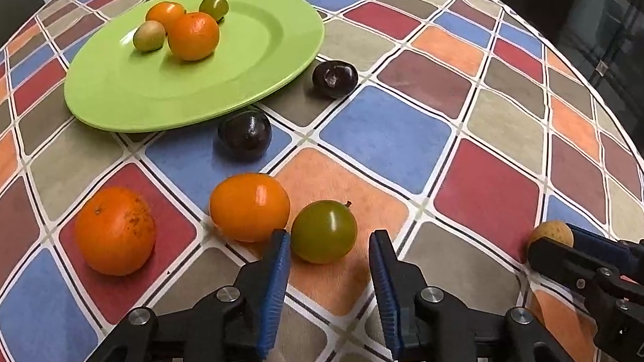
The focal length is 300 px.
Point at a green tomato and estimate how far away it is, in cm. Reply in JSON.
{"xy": [324, 232], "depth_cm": 11.4}
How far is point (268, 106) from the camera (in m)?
0.186
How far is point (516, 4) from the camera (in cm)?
164.6
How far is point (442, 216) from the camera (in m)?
0.149
